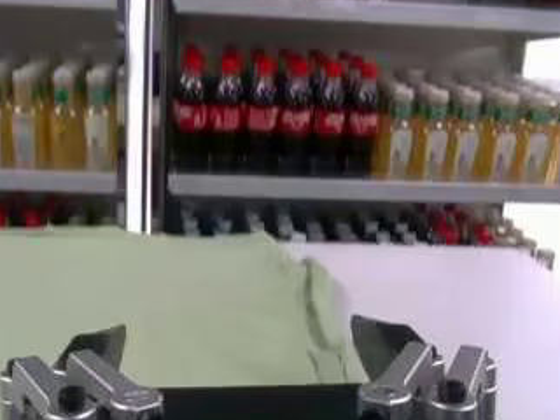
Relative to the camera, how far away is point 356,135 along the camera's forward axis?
853 millimetres

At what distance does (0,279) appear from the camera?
16.79 inches

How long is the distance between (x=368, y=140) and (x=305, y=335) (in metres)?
0.492

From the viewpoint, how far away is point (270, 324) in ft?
1.388

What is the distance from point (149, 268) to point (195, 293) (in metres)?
0.052

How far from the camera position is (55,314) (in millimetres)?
398

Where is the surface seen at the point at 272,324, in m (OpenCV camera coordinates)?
(-0.007, 0.083, 0.424)

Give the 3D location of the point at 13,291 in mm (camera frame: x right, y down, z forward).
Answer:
(-198, 60, 414)

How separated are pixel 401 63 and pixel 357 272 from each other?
57.3 centimetres

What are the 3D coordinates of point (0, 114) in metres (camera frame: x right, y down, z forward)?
(-0.371, -0.127, 0.738)

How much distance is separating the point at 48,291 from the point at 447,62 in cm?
80.3

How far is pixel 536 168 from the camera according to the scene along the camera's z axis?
35.79 inches

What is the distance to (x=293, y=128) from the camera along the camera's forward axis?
0.813 m

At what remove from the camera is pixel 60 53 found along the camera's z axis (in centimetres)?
86.9

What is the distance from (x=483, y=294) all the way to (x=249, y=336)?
0.731ft

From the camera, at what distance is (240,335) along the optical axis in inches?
16.01

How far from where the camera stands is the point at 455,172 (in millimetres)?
884

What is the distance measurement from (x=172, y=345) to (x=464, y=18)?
0.643 metres
